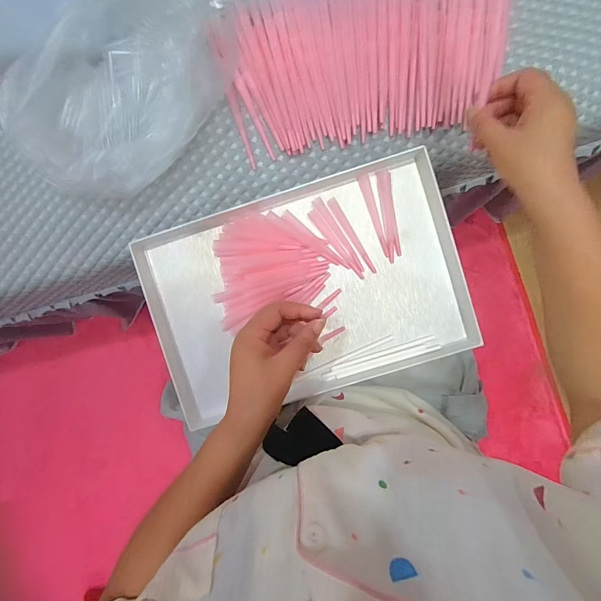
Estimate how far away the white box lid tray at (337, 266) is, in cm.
41.2
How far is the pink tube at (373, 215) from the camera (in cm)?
40.4
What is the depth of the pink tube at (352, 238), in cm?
40.8
